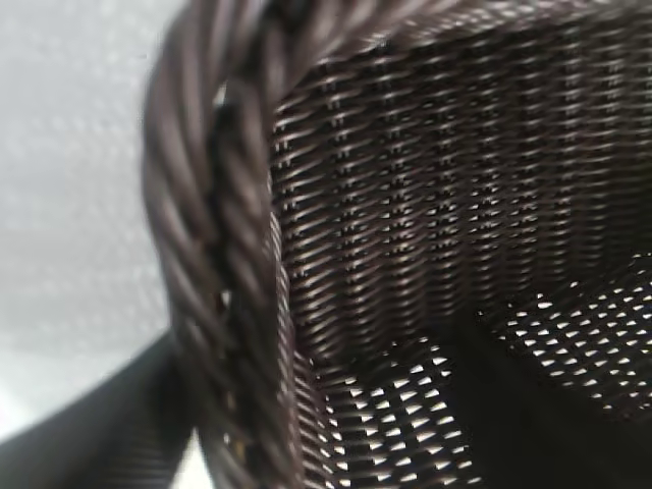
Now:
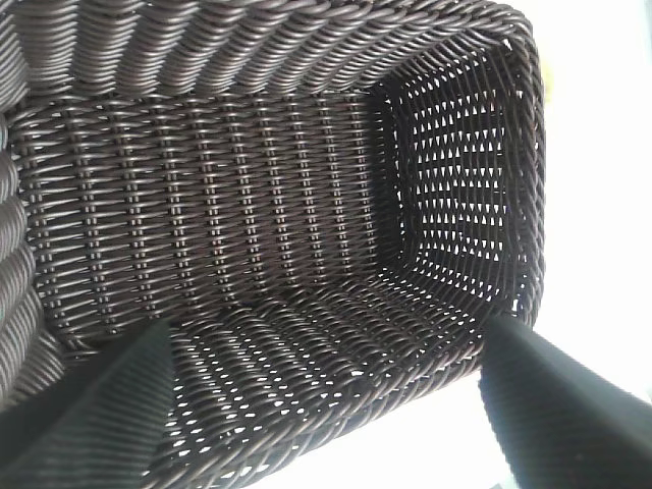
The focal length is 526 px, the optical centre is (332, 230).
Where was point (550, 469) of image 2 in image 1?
on the gripper
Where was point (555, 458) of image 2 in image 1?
on the gripper
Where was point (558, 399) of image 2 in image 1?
on the gripper
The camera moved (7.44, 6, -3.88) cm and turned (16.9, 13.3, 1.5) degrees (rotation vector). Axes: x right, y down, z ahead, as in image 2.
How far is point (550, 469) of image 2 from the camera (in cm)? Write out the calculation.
Match in image 1: it moves with the camera, so can't triangulate
Estimated depth ≈ 8.5 cm
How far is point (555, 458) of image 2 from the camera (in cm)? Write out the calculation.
Match in image 1: it moves with the camera, so can't triangulate
Estimated depth ≈ 8.4 cm
